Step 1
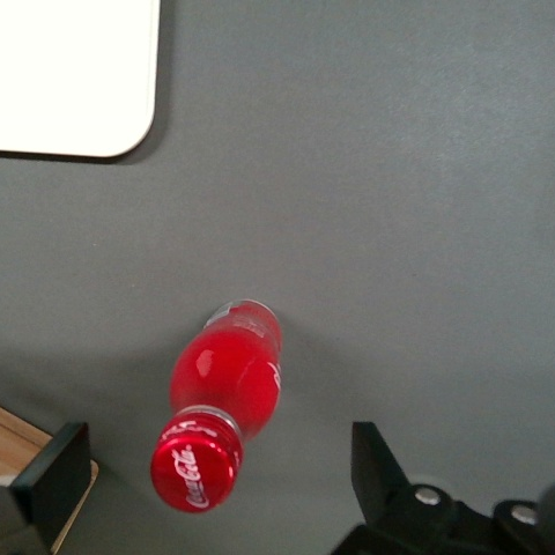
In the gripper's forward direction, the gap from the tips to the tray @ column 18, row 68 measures 173 mm.
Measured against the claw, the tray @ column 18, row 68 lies left.
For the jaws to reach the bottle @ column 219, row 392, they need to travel 0 mm to the right, 4 mm up and 26 mm forward.
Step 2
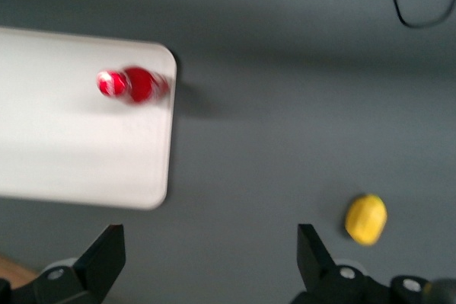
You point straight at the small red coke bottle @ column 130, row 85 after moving 100 mm to the left and 79 mm up.
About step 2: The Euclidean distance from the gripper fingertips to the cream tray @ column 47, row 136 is 440 mm.
